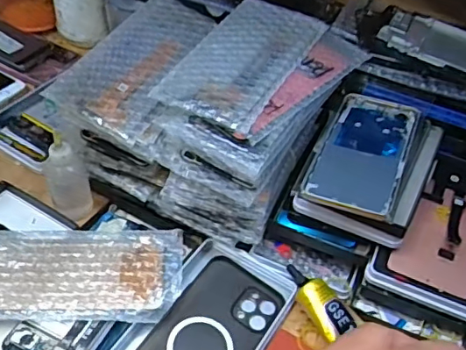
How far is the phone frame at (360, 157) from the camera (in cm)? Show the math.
Edge pixels: (377, 98), (341, 210)
True span: about 10.7 cm
Apparent span = sqrt((377 - 341)^2 + (210 - 98)^2) = 118 px
Focal length: about 530 px
Distance from the camera = focal length * true span / apparent span = 530 * 10.7 / 118 = 48.1 cm
